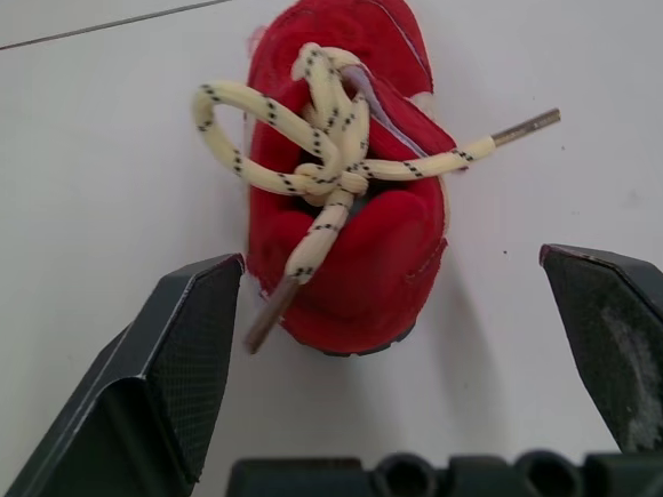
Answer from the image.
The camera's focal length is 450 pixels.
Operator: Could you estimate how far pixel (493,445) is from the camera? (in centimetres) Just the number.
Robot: 12.2
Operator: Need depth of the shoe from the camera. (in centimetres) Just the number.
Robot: 9.5
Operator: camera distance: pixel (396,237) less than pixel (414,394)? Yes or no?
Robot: yes
